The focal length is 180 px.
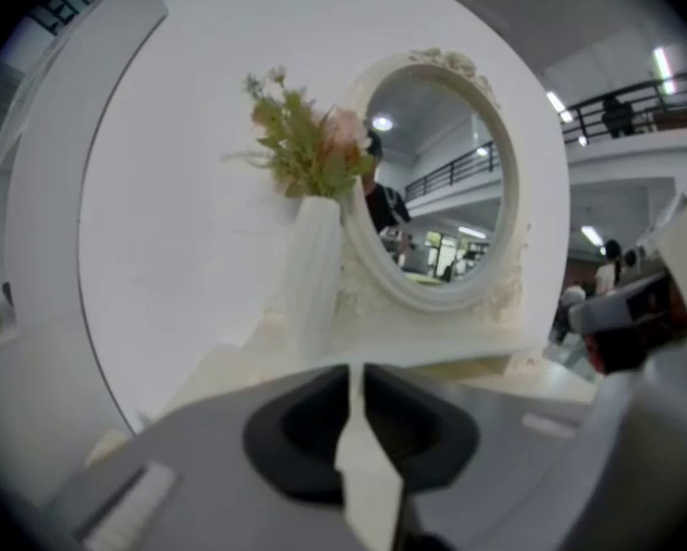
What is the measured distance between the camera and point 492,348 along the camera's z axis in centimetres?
30.2

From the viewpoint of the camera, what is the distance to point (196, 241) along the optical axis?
0.317m

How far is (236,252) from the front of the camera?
33.4 centimetres

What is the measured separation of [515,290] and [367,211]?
497mm

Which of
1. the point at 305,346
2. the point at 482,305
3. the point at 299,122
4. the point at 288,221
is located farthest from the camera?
the point at 482,305

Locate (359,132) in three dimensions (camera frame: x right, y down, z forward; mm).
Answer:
(18, -170, 184)

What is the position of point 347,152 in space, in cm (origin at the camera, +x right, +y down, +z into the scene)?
(0.4, -14.0, 18.6)

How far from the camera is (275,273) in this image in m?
0.348

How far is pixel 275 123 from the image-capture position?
162 mm

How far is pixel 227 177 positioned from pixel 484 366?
73.8 cm

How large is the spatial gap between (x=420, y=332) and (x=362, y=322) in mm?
137

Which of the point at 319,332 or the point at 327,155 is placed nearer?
the point at 327,155

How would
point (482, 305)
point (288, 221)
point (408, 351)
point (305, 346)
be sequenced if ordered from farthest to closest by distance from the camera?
point (482, 305)
point (288, 221)
point (408, 351)
point (305, 346)

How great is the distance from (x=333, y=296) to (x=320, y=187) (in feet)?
0.446

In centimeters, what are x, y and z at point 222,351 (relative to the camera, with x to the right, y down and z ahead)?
(-25.6, 16.0, 33.5)

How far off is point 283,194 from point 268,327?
0.740 feet

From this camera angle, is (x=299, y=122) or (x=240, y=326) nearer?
(x=299, y=122)

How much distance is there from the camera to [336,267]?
0.225 meters

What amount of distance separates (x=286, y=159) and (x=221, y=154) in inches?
8.99

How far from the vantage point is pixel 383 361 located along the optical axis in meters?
0.252

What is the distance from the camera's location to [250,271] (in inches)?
13.45

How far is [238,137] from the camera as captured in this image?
0.286 metres

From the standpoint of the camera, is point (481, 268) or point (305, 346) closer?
point (305, 346)
